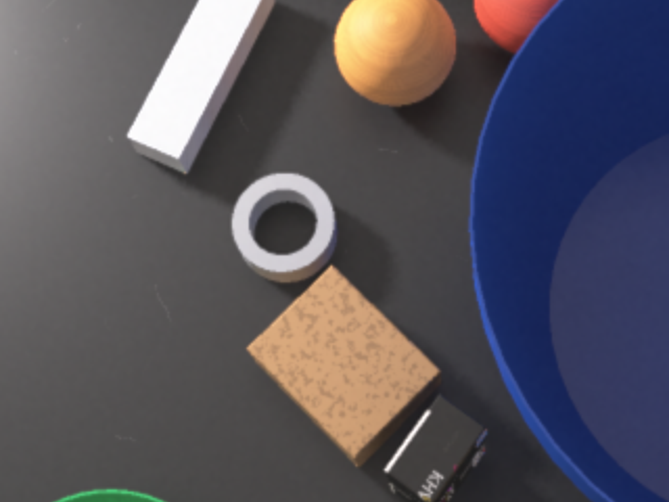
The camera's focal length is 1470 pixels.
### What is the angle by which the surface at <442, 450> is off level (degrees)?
roughly 0 deg

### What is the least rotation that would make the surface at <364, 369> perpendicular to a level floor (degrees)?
roughly 90 deg

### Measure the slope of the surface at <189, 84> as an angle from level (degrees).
roughly 0 deg

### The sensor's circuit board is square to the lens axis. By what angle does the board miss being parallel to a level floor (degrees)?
roughly 16 deg

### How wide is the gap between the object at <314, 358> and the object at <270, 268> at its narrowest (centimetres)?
roughly 1.0 cm

